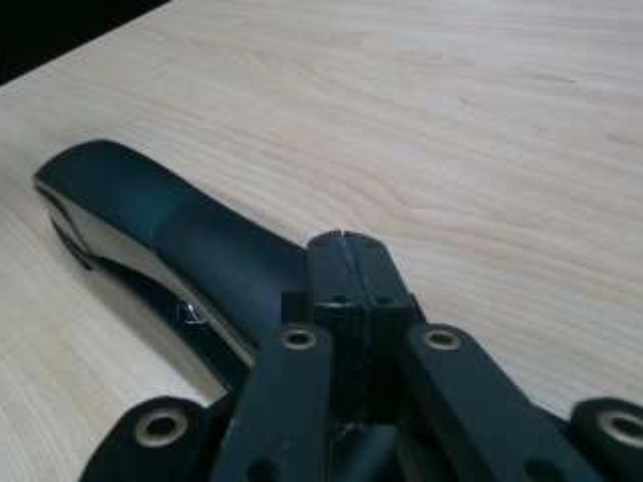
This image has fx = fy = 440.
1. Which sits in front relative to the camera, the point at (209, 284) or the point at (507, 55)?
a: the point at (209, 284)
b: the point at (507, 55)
a: the point at (209, 284)
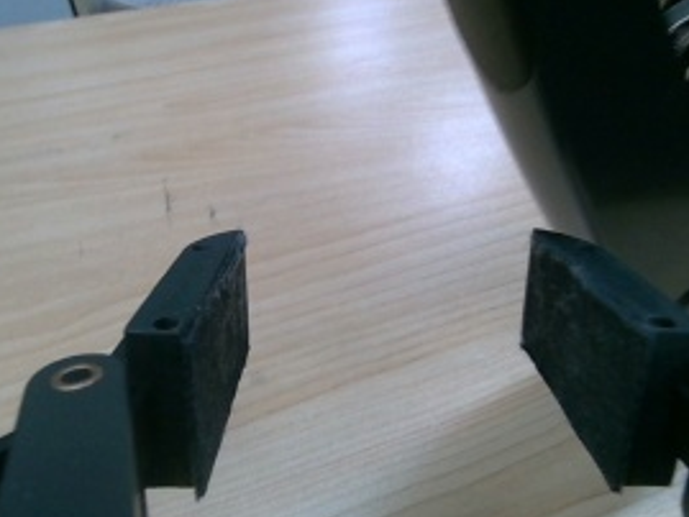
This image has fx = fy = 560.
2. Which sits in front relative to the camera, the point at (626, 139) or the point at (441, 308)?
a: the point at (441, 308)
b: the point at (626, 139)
b: the point at (626, 139)
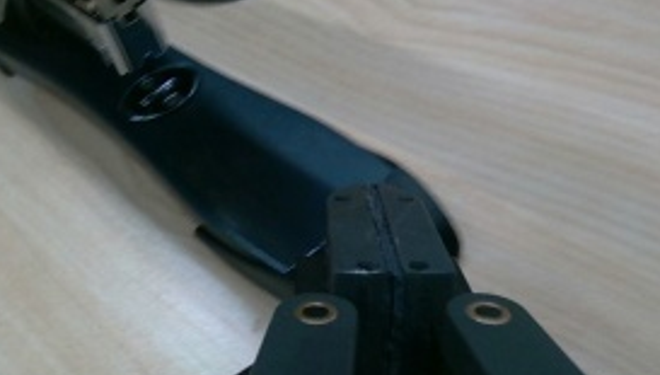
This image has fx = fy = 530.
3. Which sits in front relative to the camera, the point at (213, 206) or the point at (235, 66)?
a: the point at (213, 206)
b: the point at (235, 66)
a: the point at (213, 206)
